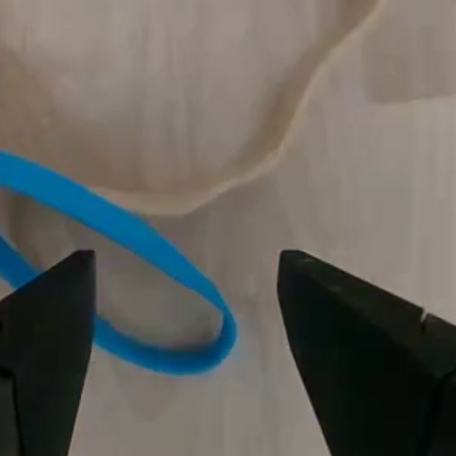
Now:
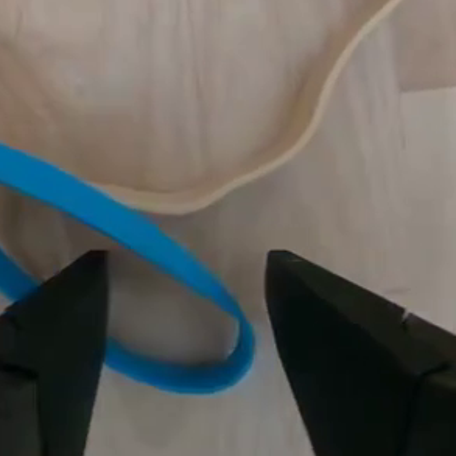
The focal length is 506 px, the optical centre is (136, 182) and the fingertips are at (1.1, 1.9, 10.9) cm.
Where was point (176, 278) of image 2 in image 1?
[166, 272]
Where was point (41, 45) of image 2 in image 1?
[45, 60]
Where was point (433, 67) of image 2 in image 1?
[401, 82]
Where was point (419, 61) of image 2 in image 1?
[388, 76]
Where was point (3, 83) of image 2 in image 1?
[11, 95]
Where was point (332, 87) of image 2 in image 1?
[308, 100]
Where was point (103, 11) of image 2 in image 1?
[101, 29]
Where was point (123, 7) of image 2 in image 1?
[120, 25]
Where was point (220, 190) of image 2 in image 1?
[209, 193]
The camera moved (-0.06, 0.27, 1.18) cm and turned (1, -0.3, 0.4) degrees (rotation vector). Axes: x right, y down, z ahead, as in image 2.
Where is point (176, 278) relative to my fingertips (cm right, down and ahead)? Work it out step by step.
In image 1: (166, 272)
Lens distortion: small
Without the rotation = (166, 272) rotated by (-1, 0.3, -0.4) degrees = (169, 281)
Disparity in x = 169 - 176 = -7 px, too small to triangulate
Estimated depth ~ 11.1 cm
Right of the camera = (x - centre x) * depth / focal length = (176 - 136) * 11.1 / 506 = 0.9 cm
Down from the camera = (y - centre y) * depth / focal length = (278 - 182) * 11.1 / 506 = 2.1 cm
Offset = (right, down, depth) - fingertips = (0.9, 2.1, 11.1) - (1.1, 1.9, 10.9) = (-0.2, 0.2, 0.2) cm
Would the fingertips close on that exact spot? yes
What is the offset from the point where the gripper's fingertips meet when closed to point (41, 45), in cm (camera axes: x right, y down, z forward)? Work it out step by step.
In image 1: (45, 60)
Lens distortion: small
Without the rotation = (45, 60) rotated by (-1, 0.3, -0.4) degrees = (47, 70)
Disparity in y = 70 - 45 = 25 px
Pixels from centre = 70 - 182 = -112 px
Depth = (focal length * move down - pixels from centre * move ahead) / disparity = (506 * 0.27 - (-112) * 1.18) / 25 = (136.62 - (-132.16)) / 25 = 268.78 / 25 = 10.8 cm
Right of the camera = (x - centre x) * depth / focal length = (41 - 136) * 10.8 / 506 = -2.0 cm
Down from the camera = (y - centre y) * depth / focal length = (45 - 182) * 10.8 / 506 = -2.9 cm
Offset = (right, down, depth) - fingertips = (-2.0, -2.9, 10.8) - (1.1, 1.9, 10.9) = (-3.1, -4.8, -0.1) cm
Would the fingertips close on that exact spot? no
